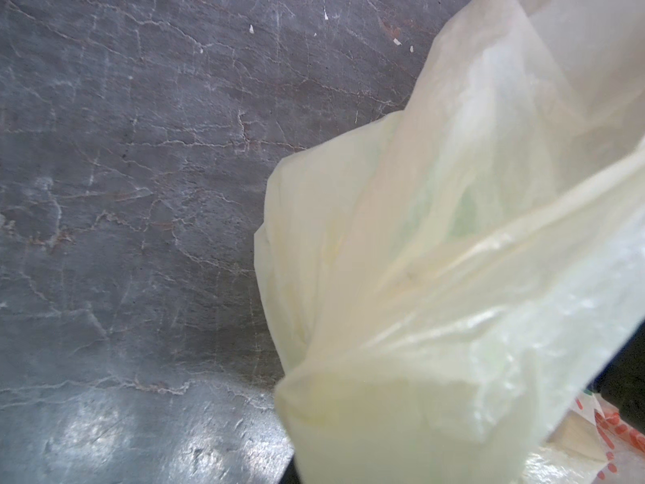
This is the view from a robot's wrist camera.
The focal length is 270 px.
Prompt: depth from camera for point x=38, y=199
Response: 11.9 cm

Prompt: Between point x=308, y=53 and point x=192, y=296, what's closest to the camera?
Response: point x=192, y=296

Prompt: Point x=178, y=467 is how far from the camera?
Response: 13.2 cm

Prompt: How far from the camera would you say point x=278, y=376 is?
Response: 15.1 cm

Prompt: Compute the depth of point x=44, y=247 in camera coordinates.
Response: 11.9 cm

